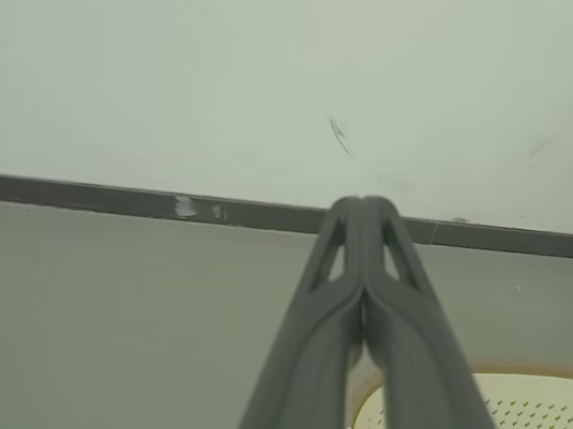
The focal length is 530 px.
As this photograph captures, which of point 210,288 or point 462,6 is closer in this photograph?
point 462,6

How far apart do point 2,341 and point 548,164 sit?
66.2 centimetres

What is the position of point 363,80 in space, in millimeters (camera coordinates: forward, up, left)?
(578, 152, -87)

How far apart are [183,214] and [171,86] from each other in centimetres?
19.9

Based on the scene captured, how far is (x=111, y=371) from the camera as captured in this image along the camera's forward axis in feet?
1.979

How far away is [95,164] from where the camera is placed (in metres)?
0.717

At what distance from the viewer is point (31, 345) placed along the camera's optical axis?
0.623m

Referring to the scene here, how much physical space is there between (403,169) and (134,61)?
1.137ft

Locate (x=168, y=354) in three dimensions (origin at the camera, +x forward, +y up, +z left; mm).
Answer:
(616, -149, 123)

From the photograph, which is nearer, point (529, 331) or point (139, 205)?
point (529, 331)

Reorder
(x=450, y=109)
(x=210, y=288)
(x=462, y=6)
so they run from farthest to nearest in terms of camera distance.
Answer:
(x=210, y=288), (x=450, y=109), (x=462, y=6)

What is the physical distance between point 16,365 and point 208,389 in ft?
0.657

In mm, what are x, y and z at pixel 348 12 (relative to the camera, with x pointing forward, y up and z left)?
(522, 212, -64)

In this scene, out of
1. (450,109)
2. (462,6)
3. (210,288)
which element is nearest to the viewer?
(462,6)

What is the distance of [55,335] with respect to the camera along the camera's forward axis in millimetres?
632

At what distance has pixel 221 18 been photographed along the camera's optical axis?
548mm

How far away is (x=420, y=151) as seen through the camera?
0.635m

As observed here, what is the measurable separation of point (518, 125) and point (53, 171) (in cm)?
60.4

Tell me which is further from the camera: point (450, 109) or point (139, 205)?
point (139, 205)

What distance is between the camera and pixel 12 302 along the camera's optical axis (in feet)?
2.167

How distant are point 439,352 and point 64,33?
2.034ft

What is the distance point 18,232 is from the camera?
0.735 metres

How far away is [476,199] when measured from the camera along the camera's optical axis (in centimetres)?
68.0
